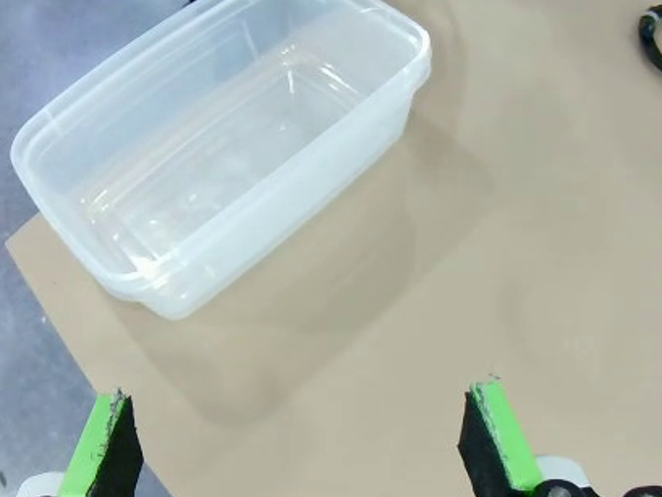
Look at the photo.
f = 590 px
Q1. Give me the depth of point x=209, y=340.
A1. 0.473 metres

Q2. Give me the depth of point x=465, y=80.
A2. 0.593 metres

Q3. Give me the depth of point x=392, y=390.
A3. 0.445 metres

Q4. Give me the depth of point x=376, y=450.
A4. 0.424 metres

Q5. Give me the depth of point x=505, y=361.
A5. 0.451 metres

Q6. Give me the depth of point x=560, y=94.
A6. 0.579 metres

